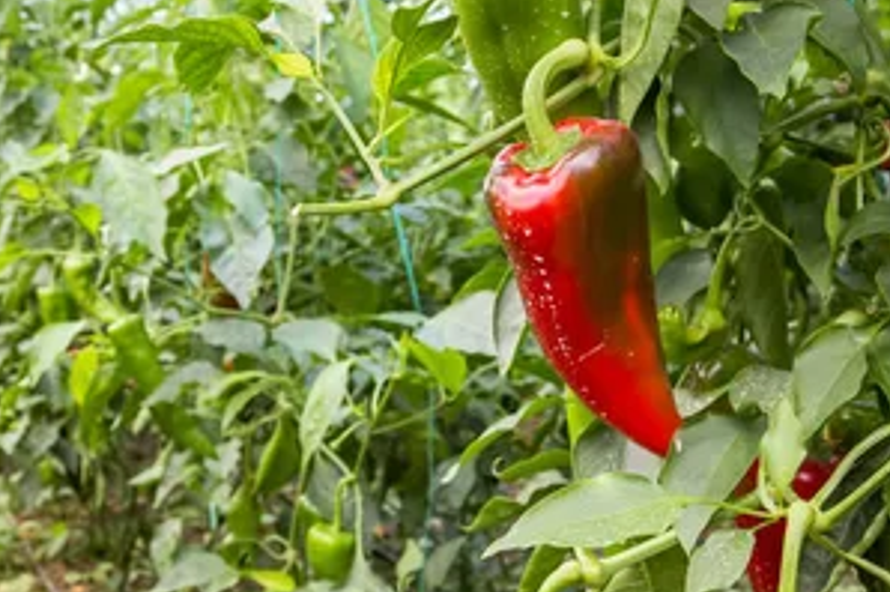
1. Actual length of the ripening pepper seen at (589, 273), please.
5 in
2. Can the hand, opened 4 in, get around the ripening pepper seen at (589, 273)?
yes
